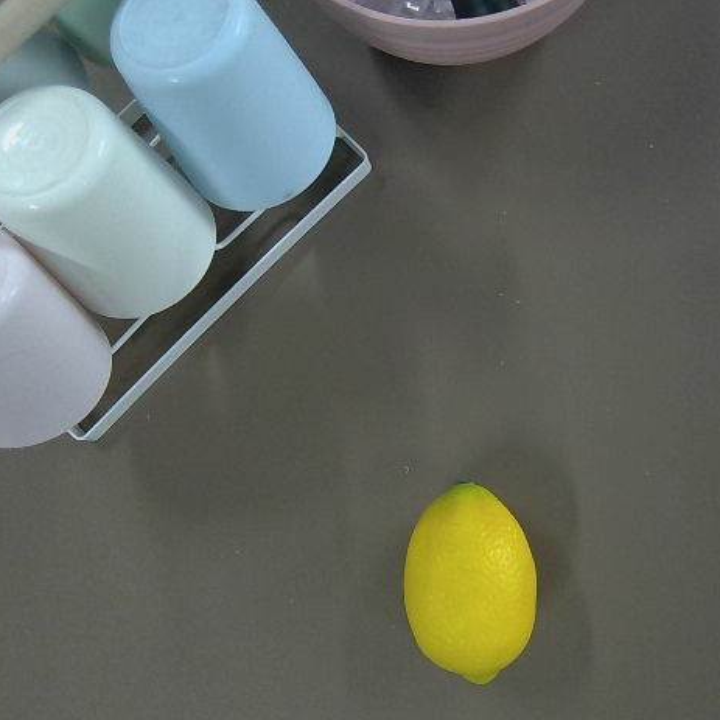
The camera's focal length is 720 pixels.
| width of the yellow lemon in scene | 2.5 inches |
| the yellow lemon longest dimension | 3.7 inches |
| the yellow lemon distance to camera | 13.0 inches |
